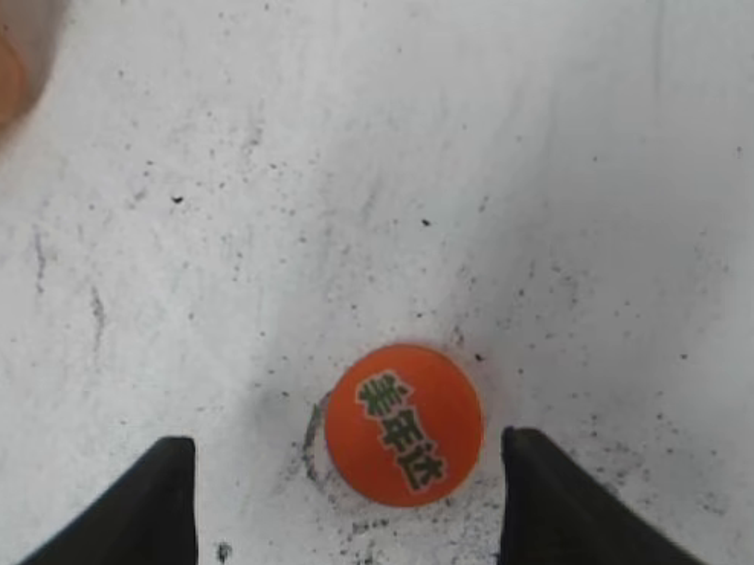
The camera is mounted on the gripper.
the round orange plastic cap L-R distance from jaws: Right: 1.0 cm
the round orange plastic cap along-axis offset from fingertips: 1.4 cm
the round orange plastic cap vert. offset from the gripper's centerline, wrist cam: Up: 0.4 cm
